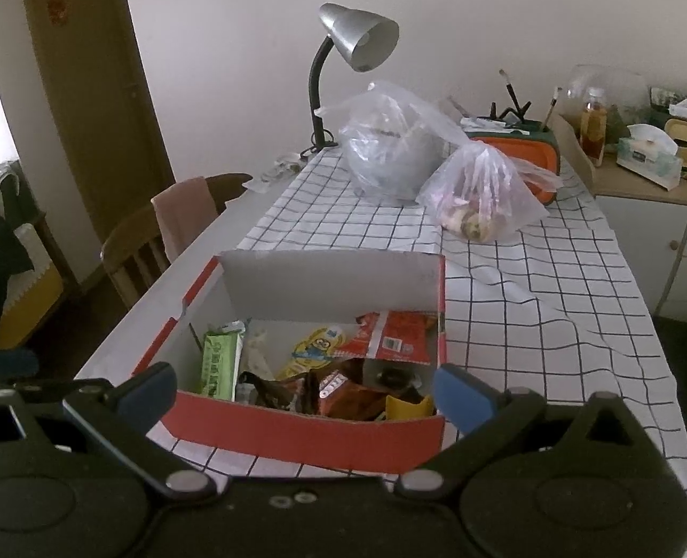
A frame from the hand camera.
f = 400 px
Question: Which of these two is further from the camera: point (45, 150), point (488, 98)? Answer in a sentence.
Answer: In this photo, of point (45, 150) and point (488, 98), the more distant one is point (45, 150).

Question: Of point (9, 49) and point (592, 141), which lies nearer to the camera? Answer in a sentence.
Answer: When point (9, 49) and point (592, 141) are compared by distance to the camera, the closer is point (592, 141).

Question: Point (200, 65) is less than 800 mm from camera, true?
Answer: No.

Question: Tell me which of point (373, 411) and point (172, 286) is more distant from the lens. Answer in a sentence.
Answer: Of point (373, 411) and point (172, 286), the more distant from the viewpoint is point (172, 286).

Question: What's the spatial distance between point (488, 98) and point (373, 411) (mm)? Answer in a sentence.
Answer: Taking depth into account, point (488, 98) and point (373, 411) are 906 mm apart.

